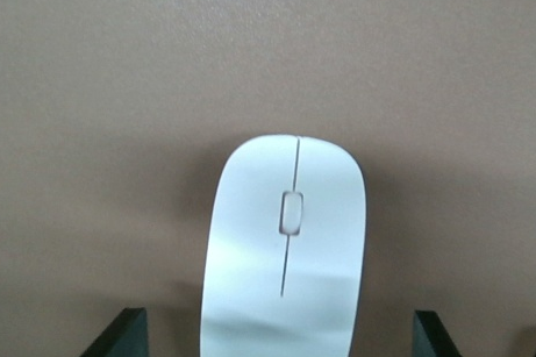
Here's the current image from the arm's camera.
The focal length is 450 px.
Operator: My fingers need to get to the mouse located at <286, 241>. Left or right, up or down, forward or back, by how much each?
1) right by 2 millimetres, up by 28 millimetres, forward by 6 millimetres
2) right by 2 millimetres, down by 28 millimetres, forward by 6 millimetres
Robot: 1
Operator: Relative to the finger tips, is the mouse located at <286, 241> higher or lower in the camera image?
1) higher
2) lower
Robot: 1
